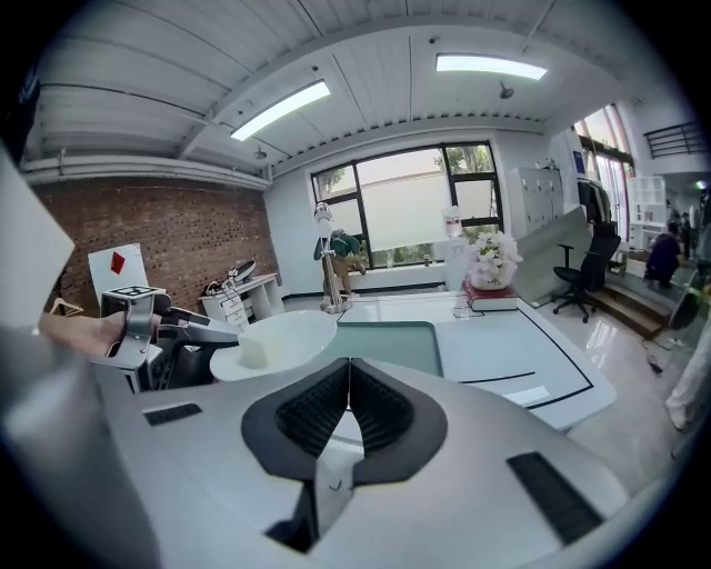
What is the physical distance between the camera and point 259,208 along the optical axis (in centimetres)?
320.6

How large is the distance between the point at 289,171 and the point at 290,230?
127.1cm

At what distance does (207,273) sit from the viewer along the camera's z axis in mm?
2103

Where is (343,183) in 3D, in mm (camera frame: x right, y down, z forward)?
(-175, -1929, 3122)

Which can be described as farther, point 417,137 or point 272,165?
point 272,165

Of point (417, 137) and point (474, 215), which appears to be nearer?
point (417, 137)

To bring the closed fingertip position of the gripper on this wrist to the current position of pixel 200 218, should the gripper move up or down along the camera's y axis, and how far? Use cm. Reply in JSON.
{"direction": "up", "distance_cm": 100.4}

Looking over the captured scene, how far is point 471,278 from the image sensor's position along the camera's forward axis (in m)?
0.537

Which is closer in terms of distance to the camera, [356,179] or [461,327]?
[461,327]

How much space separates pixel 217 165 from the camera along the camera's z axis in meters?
2.177

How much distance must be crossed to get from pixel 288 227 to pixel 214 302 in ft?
7.137

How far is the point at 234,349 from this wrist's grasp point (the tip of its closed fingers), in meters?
0.152

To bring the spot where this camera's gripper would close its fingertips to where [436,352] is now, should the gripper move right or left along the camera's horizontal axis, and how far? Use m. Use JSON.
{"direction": "right", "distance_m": 0.200}

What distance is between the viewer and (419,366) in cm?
32.2

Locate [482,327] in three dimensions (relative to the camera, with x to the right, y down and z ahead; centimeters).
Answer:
(36.2, 13.4, 38.7)

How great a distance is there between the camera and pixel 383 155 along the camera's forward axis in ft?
8.937

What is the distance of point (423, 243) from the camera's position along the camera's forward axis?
9.781 ft

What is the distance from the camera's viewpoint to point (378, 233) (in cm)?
317.4

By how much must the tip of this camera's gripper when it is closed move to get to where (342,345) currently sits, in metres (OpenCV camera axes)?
(-0.020, 0.132, 0.344)

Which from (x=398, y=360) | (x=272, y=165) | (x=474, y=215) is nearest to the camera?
(x=398, y=360)

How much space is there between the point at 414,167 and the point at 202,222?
3755mm

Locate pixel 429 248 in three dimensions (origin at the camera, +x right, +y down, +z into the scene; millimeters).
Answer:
(1454, -581, 2973)

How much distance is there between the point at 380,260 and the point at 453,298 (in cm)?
275.3

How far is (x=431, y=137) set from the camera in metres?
2.189

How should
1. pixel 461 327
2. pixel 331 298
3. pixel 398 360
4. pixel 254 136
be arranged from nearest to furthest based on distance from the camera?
pixel 398 360 < pixel 461 327 < pixel 331 298 < pixel 254 136

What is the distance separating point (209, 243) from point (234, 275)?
2.552ft

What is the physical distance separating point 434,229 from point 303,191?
266.4 centimetres
